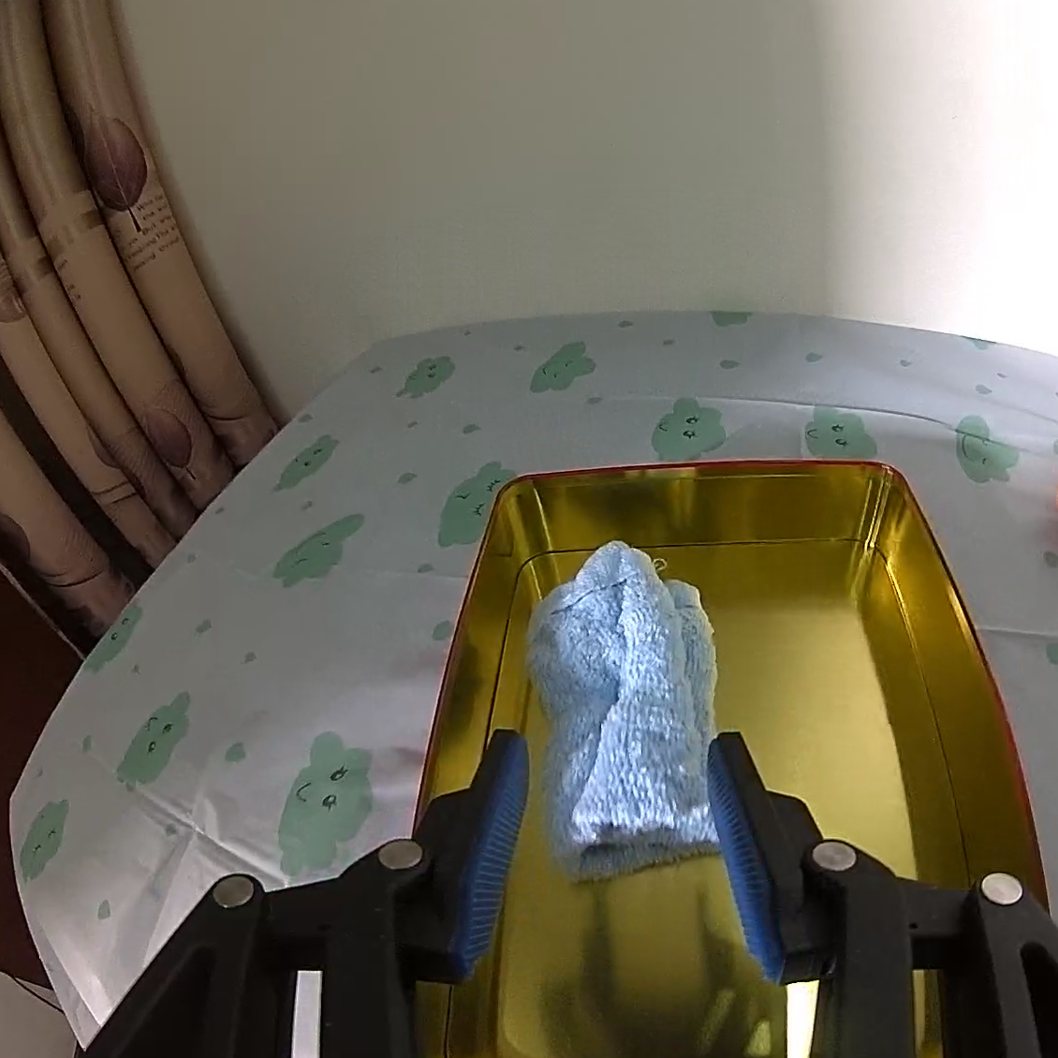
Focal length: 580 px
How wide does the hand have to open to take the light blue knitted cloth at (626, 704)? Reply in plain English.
5.7 centimeters
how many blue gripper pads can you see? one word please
two
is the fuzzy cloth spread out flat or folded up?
folded up
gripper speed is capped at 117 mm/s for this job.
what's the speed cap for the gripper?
the gripper speed is capped at 117 mm/s.
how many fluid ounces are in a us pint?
there are 16 us fluid ounces in a us pint.
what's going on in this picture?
a black gripper with blue pads is over a shiny gold tray with a fuzzy light blue cloth in it, on a table with a green cloud-patterned cover.
